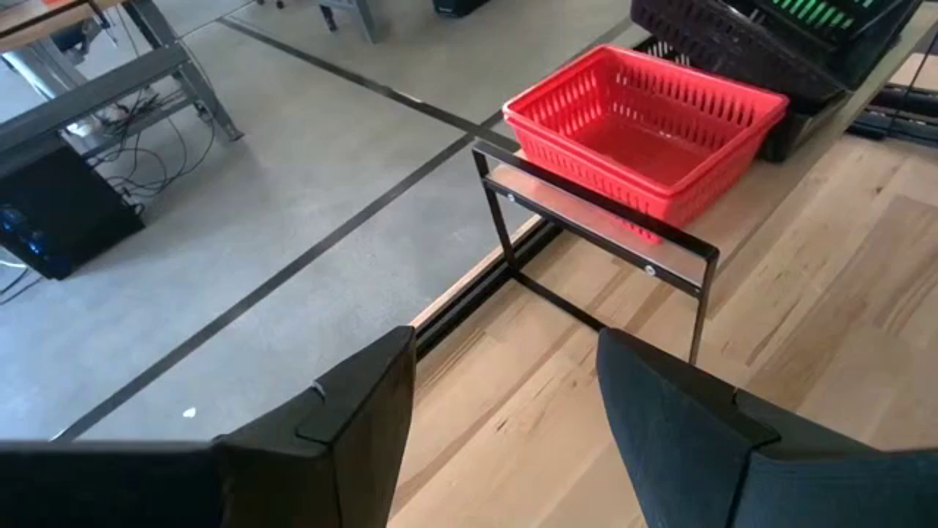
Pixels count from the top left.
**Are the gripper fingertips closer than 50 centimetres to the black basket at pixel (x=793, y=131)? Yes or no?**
Yes.

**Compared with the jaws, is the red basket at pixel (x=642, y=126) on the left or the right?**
I'd say right.

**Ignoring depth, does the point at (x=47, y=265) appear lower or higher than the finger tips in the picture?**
In the picture, the point at (x=47, y=265) appears higher than the finger tips.

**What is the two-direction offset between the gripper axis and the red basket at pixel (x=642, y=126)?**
In the gripper frame, pointing the fingers straight at the red basket at pixel (x=642, y=126) calls for a shift of 13.8 centimetres right and 3.0 centimetres up.

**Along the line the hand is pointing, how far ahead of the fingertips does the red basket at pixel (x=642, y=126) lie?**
It's 33.5 centimetres.

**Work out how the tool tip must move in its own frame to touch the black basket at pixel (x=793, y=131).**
It's 21.3 centimetres right, 3.3 centimetres up and 24.5 centimetres forward in the gripper's frame.

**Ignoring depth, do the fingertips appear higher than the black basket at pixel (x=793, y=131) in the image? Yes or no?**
No.

